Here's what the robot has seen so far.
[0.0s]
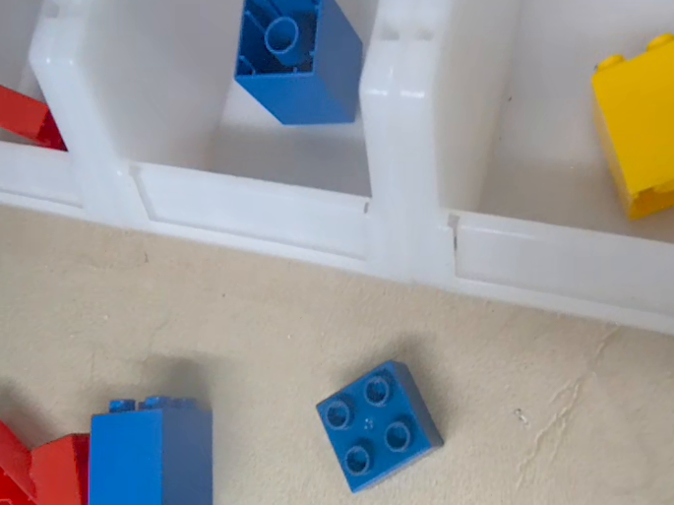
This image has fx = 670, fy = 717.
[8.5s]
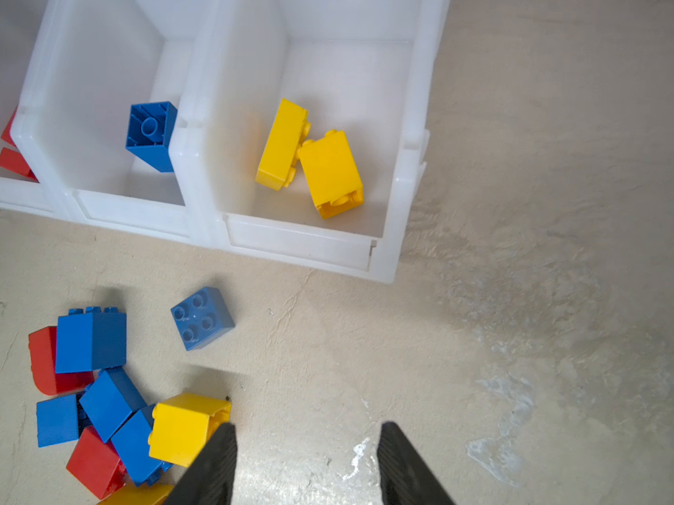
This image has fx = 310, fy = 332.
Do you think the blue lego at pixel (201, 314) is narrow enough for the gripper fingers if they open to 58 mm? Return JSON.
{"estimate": true}
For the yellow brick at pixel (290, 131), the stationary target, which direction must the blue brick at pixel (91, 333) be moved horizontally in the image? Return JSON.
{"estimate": "right"}
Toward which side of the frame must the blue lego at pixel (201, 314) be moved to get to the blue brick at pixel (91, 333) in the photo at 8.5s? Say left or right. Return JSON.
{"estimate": "left"}
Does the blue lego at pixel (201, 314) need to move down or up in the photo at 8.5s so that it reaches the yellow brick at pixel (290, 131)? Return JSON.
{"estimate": "up"}
